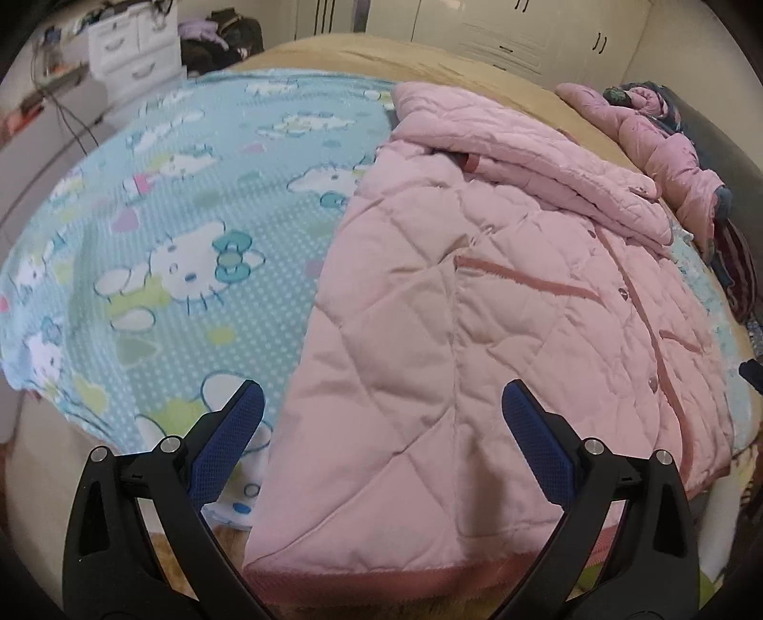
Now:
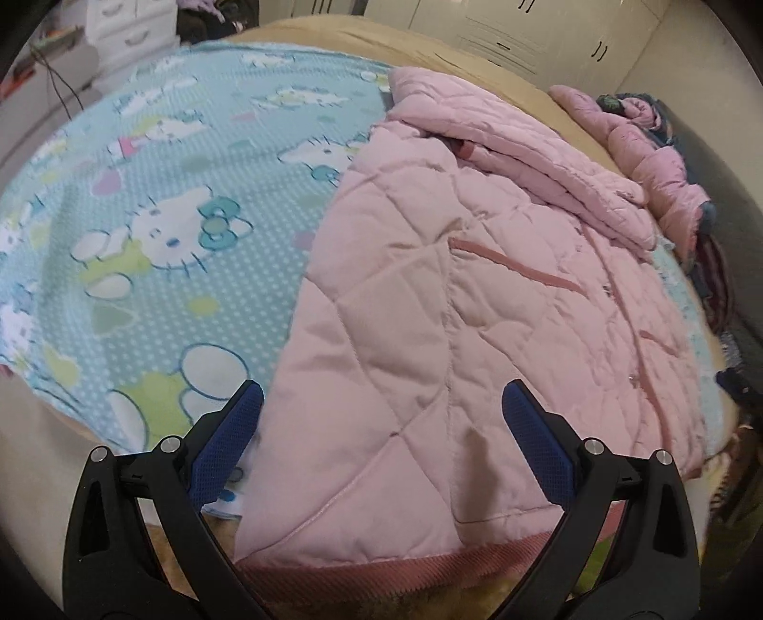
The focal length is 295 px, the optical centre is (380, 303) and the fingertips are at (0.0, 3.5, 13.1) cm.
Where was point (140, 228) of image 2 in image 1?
[159, 263]
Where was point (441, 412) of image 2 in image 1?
[446, 430]
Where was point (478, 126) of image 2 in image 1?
[480, 137]
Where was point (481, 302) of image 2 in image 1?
[487, 318]
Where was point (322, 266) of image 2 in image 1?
[329, 294]
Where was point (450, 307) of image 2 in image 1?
[457, 326]
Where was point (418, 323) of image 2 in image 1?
[423, 344]
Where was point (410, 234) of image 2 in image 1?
[414, 257]
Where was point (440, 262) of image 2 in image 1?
[445, 282]
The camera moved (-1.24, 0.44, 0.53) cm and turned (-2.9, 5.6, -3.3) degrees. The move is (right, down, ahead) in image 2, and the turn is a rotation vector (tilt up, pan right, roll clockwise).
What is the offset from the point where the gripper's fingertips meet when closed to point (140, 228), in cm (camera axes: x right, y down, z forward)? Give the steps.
Same point in image 1: (159, 263)
Lens distortion: too large to triangulate
Depth by eye ~ 14.7 cm
Right of the camera ~ -16.5 cm
Down from the camera ~ -5.2 cm
From the fingertips = (right, down, depth) - fingertips = (-16.5, -5.2, 14.7) - (0.0, 3.5, 13.1) = (-16.5, -8.7, 1.6) cm
Between the fingers? no
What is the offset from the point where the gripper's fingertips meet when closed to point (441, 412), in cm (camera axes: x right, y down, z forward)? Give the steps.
Same point in image 1: (446, 430)
Lens distortion: small
With the camera's turn undone = (446, 430) rotated by (2.9, -5.6, 3.3) degrees = (409, 413)
Parallax in x = 409 - 441 = -32 px
Pixels from centre = 409 - 380 = 29 px
Depth = (focal length * move right - pixels from centre * move ahead) / parallax = (295 * (-1.24) - 29 * 0.53) / (-32) = (-365.8 - 15.37) / (-32) = -381.17 / (-32) = 11.9 cm
Right of the camera ~ 2.6 cm
Down from the camera ~ 4.7 cm
From the fingertips = (right, down, depth) - fingertips = (2.6, 4.7, 11.9) - (0.0, 3.5, 13.1) = (2.6, 1.2, -1.2) cm
Between the fingers? maybe
